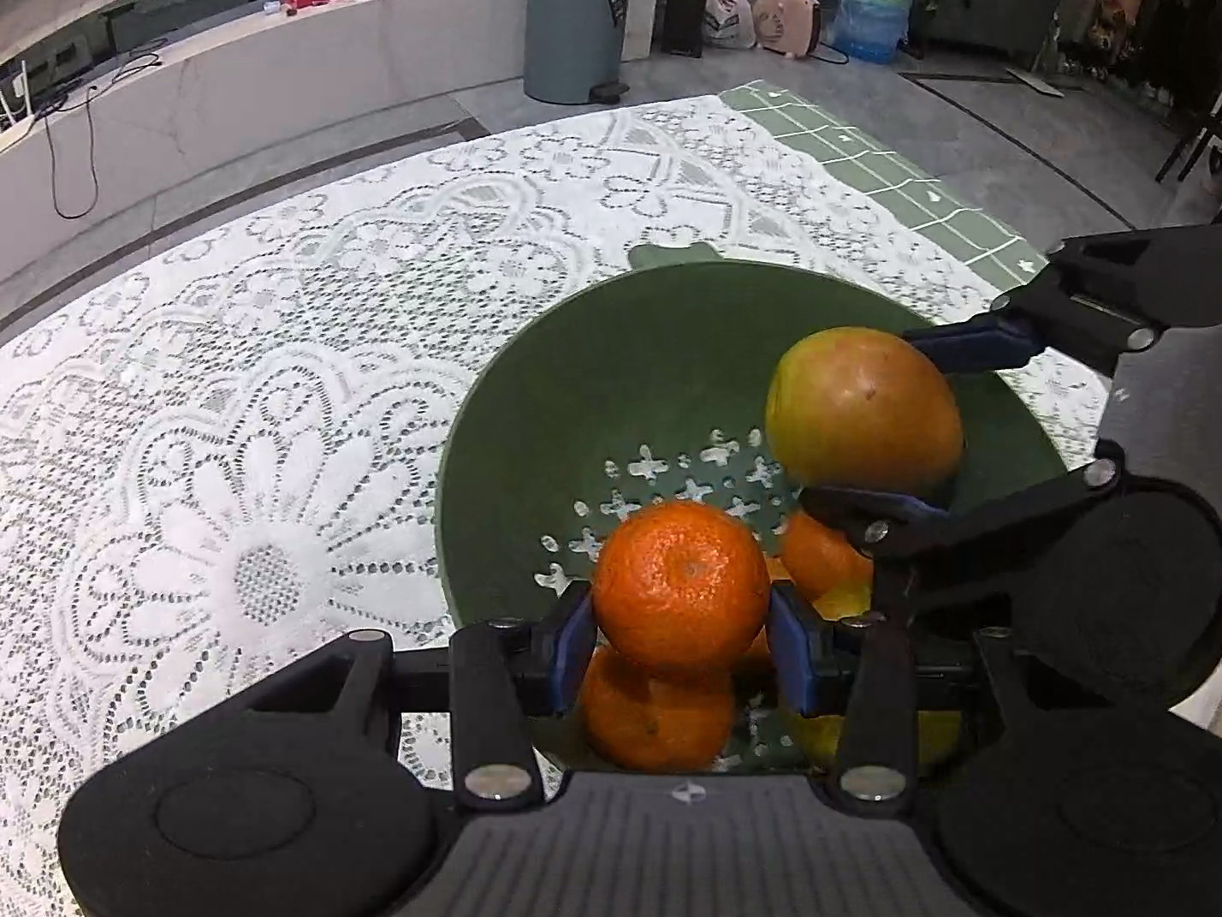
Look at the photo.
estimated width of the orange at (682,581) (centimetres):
3.9
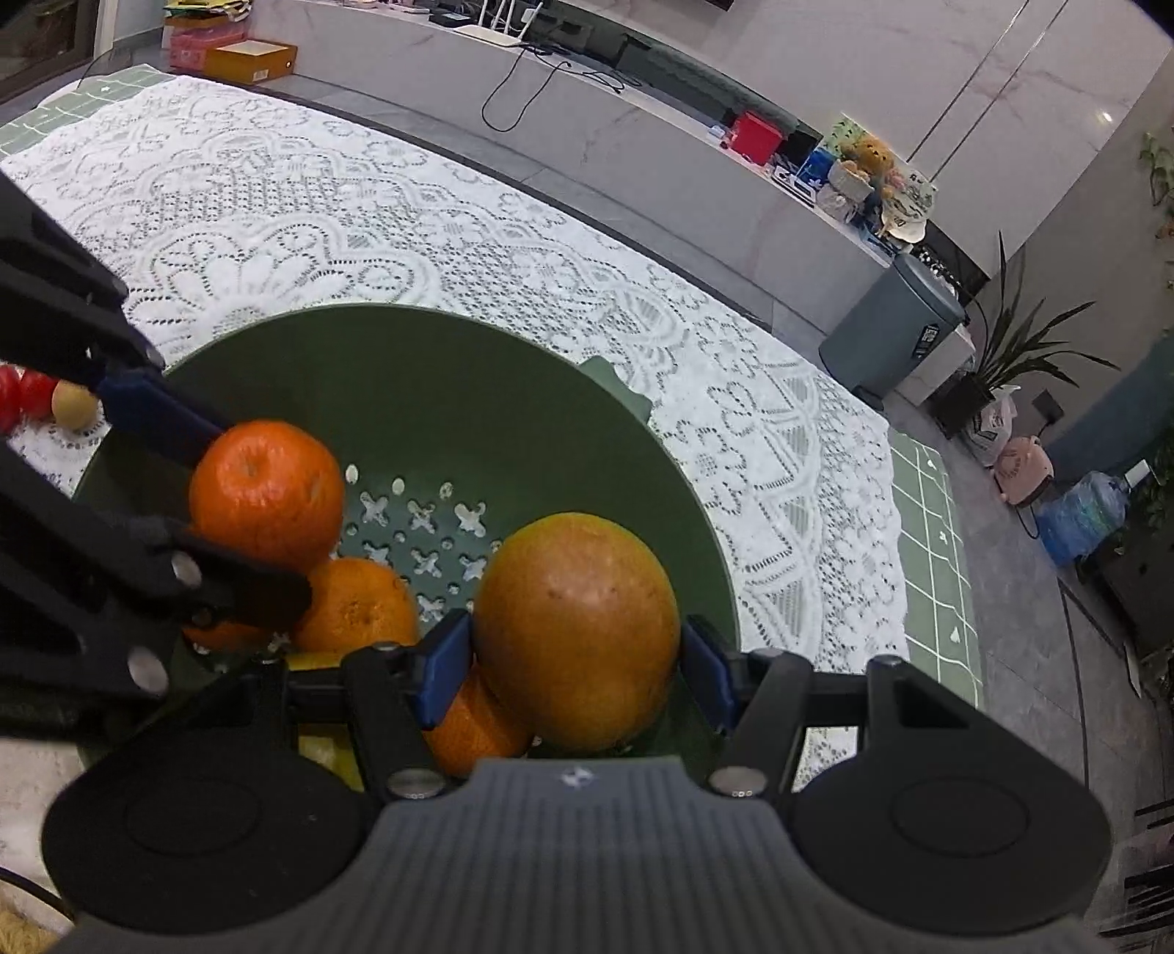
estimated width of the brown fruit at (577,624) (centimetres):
5.0
